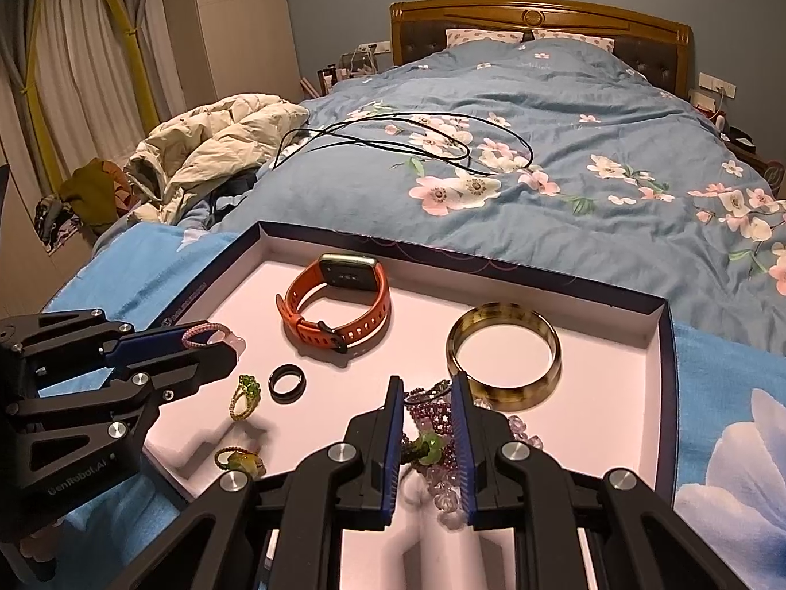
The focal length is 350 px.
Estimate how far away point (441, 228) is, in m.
0.44
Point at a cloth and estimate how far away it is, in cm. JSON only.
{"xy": [204, 146], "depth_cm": 65.3}
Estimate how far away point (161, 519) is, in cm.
12.3
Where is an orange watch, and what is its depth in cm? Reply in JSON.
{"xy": [341, 271], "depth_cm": 22.4}
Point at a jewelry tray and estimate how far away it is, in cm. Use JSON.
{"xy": [428, 582], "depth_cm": 11.0}
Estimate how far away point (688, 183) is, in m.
0.56
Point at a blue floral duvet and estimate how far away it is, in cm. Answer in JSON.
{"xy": [628, 191], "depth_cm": 53.6}
